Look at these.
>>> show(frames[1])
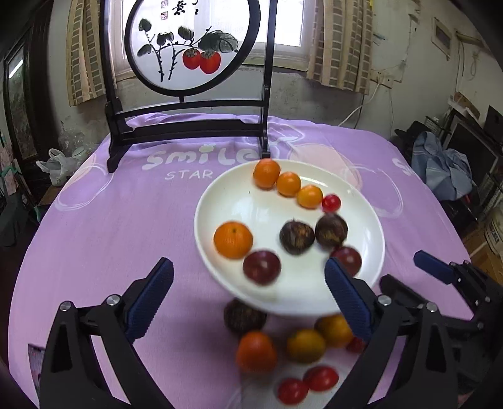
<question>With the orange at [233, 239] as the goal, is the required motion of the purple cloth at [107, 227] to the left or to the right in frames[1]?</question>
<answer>Right</answer>
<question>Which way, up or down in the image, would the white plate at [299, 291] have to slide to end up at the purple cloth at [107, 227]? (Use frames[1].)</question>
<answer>Up</answer>
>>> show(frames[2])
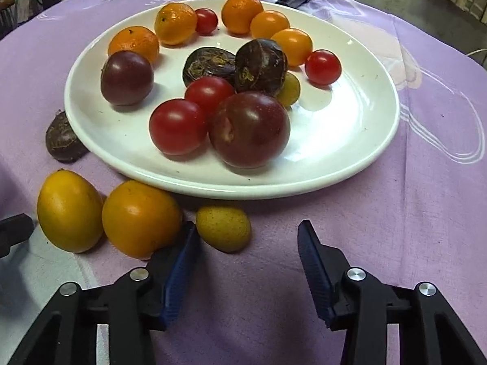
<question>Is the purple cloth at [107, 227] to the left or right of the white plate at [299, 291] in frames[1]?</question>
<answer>Left</answer>
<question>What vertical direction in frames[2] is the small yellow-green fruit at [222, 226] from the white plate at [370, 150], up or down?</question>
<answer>Down</answer>
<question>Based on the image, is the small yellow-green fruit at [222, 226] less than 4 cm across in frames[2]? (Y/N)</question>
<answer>Y</answer>
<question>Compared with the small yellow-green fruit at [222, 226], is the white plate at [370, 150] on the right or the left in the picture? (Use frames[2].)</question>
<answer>Right</answer>
